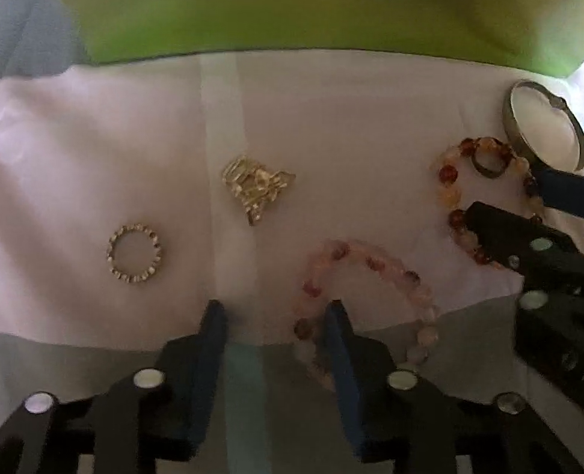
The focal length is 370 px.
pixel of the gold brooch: (x=258, y=187)
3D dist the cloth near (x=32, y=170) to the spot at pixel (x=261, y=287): 0.111 m
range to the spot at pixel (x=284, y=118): 0.145 m
